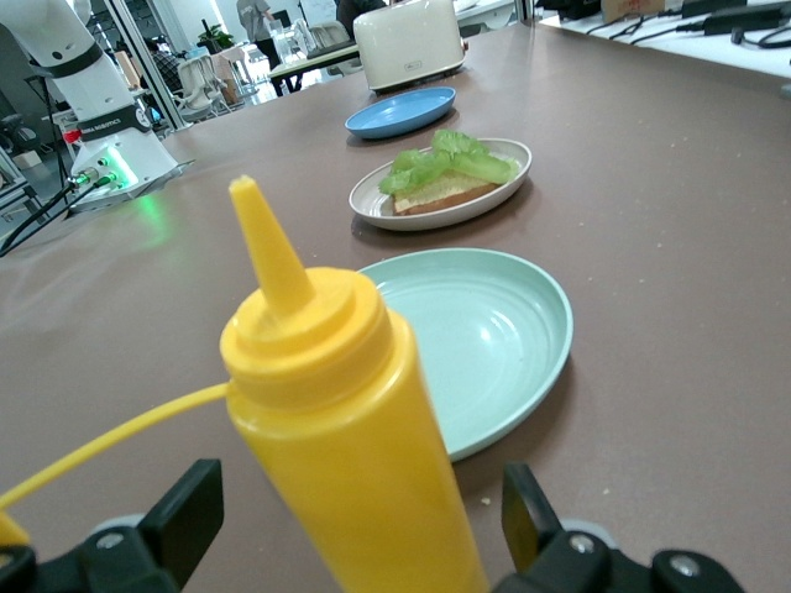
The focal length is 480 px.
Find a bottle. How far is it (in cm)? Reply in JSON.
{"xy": [330, 404], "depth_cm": 9.0}
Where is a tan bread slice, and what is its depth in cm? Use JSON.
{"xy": [454, 188], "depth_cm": 48.0}
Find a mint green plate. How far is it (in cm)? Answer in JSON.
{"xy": [490, 318], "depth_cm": 31.9}
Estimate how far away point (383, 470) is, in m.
0.099
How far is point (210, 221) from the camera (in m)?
0.673
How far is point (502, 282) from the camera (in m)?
0.337
